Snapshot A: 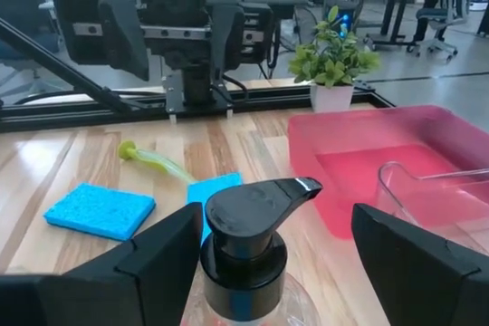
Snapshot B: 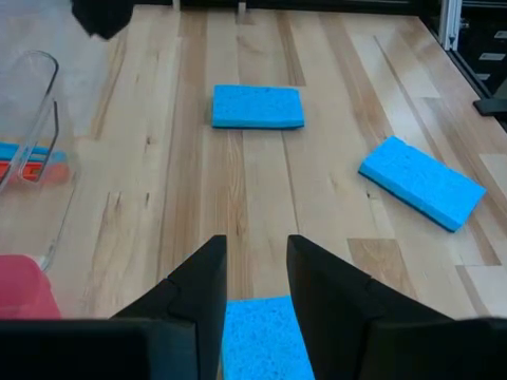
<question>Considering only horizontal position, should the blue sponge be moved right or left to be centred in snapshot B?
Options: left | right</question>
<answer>left</answer>
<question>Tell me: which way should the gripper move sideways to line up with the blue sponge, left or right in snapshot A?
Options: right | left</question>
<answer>left</answer>
